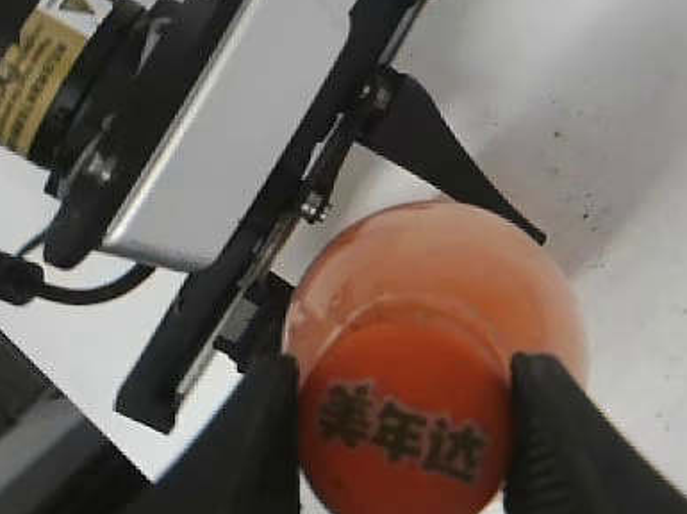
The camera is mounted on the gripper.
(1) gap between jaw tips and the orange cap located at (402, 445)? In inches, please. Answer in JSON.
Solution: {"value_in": 0.3}
